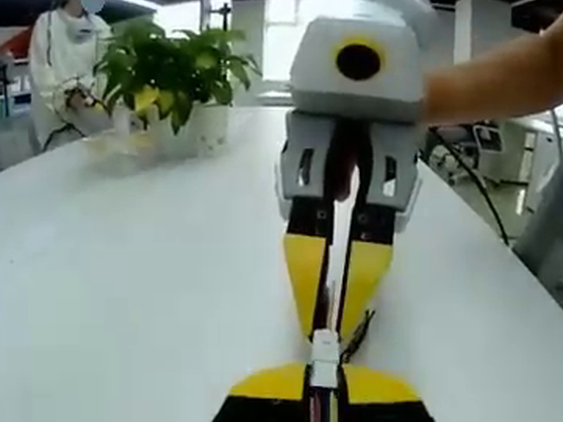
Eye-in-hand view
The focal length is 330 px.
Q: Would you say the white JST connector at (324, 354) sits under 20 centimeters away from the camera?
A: Yes.
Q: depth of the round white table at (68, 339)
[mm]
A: 207 millimeters.
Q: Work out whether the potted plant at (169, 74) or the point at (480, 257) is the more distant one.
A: The potted plant at (169, 74).
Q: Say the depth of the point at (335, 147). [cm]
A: 19.1 centimeters.
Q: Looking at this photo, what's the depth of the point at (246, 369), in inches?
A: 7.7 inches.
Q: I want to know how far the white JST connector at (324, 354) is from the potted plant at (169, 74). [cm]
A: 64.0 centimeters.
